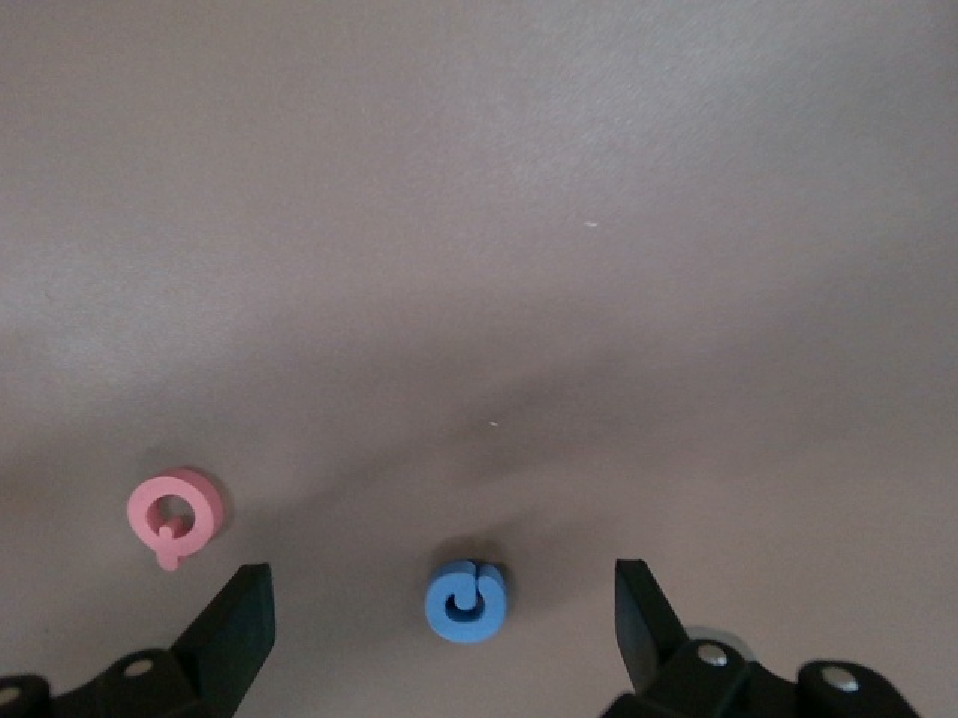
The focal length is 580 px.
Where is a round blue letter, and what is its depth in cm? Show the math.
Location: (466, 599)
Endpoints: (425, 602), (508, 602)
Apparent size = 508 - 425 = 83 px
Actual size: about 3.1 cm
Depth = focal length * actual size / apparent size = 580 * 3.1 / 83 = 21.7 cm
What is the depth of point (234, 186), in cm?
19.7
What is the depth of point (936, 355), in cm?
20.3
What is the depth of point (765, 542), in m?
0.219
